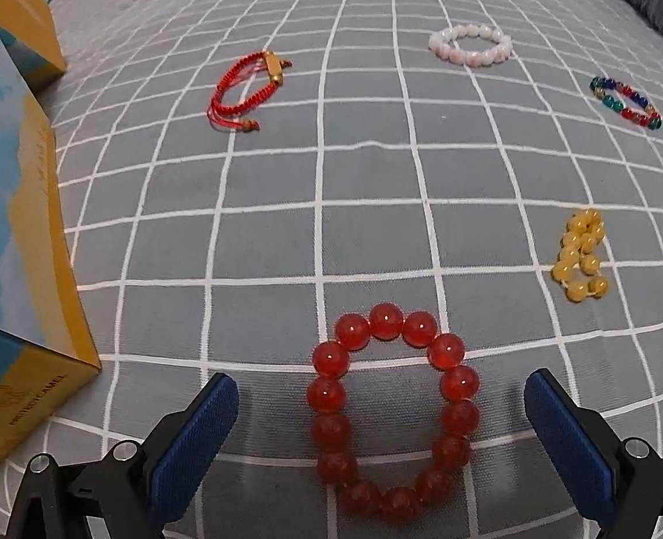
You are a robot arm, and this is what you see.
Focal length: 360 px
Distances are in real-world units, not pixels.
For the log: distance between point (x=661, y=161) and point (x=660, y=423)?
about 7.7 in
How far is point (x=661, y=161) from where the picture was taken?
about 6.7 in
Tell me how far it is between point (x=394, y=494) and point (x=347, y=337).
about 2.4 in
